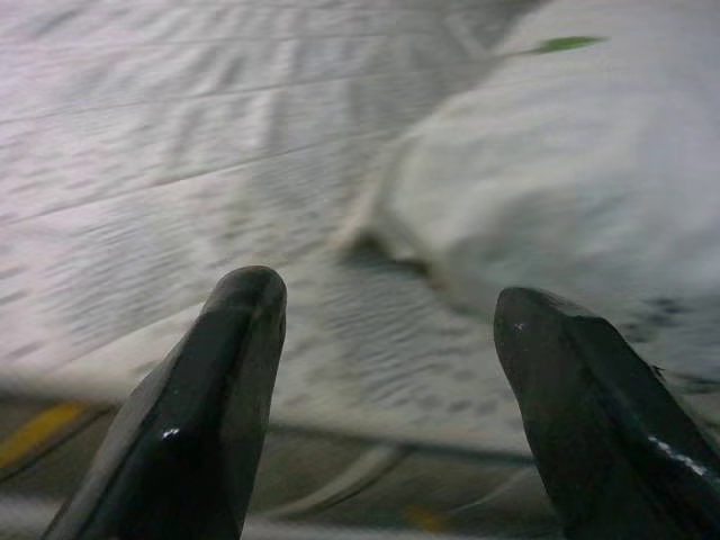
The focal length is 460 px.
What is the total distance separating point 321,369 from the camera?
241 millimetres

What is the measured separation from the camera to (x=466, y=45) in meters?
0.715

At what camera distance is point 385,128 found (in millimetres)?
448

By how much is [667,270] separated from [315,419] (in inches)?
7.65

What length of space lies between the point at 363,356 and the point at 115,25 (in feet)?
1.433

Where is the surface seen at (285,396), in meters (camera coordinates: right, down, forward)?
(-0.040, 0.063, 0.226)

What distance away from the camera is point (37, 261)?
0.796 ft

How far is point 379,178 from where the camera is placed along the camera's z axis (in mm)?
294

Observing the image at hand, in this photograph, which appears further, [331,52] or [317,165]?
[331,52]

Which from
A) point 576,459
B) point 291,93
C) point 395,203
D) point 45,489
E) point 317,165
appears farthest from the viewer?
point 291,93

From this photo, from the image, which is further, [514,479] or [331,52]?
[331,52]

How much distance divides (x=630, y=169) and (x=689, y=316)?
0.083 metres

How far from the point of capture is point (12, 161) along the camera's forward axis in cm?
29.1

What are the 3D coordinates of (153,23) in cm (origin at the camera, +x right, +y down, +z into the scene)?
(-22.6, -26.1, 48.3)

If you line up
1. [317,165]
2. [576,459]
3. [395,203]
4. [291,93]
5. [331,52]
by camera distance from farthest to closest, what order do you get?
[331,52]
[291,93]
[317,165]
[395,203]
[576,459]

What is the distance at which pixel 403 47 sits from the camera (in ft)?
2.066

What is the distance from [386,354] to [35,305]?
181 mm

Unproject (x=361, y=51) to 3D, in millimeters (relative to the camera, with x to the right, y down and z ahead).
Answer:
(-6, -275, 578)

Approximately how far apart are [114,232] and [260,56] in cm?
30.5

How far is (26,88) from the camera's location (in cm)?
35.0

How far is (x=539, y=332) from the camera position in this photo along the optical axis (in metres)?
0.084

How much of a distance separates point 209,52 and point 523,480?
18.63 inches

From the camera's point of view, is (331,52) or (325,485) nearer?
(325,485)
